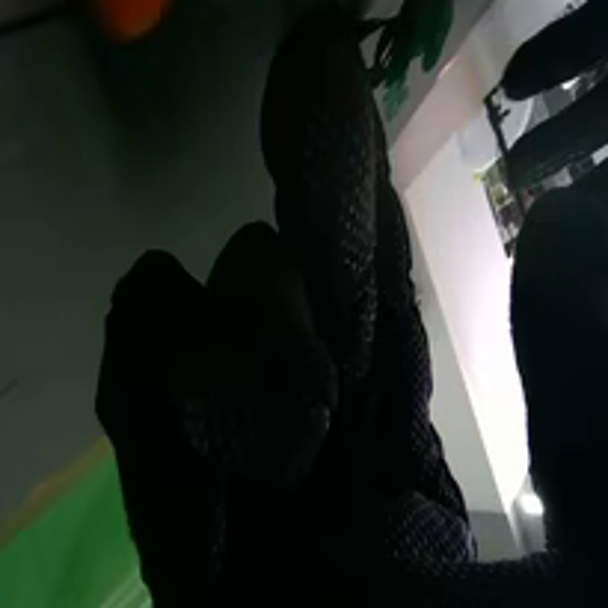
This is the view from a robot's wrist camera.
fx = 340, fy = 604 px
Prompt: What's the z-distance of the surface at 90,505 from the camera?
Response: 1145 millimetres

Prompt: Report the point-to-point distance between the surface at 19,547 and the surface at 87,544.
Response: 182 millimetres

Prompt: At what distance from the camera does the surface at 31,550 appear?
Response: 1067 millimetres

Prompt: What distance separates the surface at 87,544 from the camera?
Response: 1124 millimetres

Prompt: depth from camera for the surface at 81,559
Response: 1114 millimetres

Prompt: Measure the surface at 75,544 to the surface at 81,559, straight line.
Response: 34 millimetres

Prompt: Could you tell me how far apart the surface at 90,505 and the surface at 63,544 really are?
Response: 93 millimetres

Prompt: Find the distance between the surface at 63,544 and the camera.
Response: 1104 millimetres

